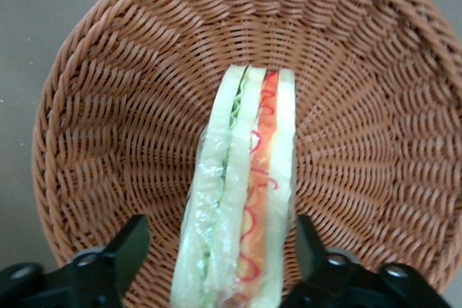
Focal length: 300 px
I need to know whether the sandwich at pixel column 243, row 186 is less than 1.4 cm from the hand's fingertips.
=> no
